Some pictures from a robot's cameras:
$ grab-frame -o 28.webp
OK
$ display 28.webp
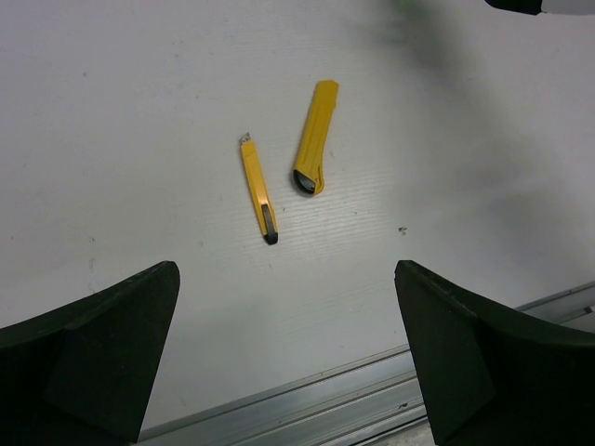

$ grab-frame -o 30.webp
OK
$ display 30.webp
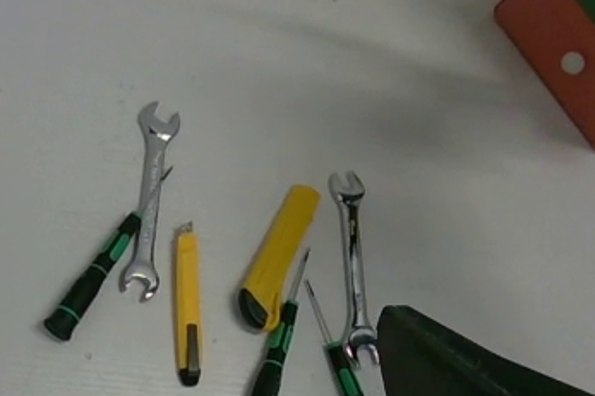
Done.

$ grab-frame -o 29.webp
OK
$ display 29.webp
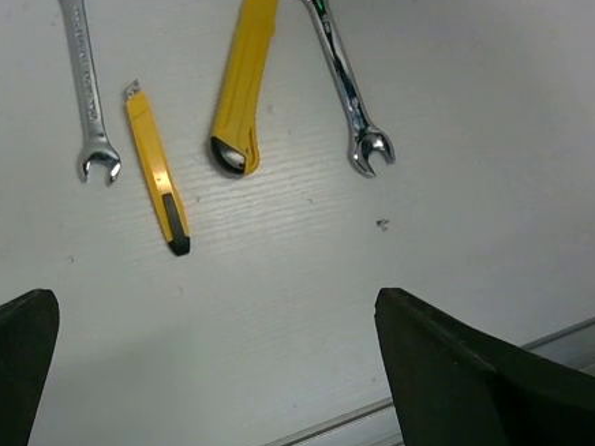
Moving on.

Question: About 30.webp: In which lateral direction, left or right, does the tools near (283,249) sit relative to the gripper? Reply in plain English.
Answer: Right!

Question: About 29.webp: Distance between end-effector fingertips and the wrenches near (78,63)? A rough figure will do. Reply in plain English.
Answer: The wrenches near (78,63) is 9 in away.

